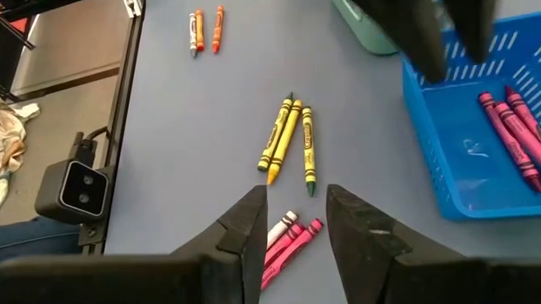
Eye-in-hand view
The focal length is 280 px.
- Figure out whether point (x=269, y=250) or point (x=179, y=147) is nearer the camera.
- point (x=269, y=250)
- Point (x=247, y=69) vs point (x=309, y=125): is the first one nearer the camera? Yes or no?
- no
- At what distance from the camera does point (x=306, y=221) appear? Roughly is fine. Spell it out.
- nine inches
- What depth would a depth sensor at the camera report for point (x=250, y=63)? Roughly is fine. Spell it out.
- thirteen inches
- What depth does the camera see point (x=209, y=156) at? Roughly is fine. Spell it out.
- eleven inches
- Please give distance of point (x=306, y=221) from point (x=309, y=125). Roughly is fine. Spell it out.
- four inches
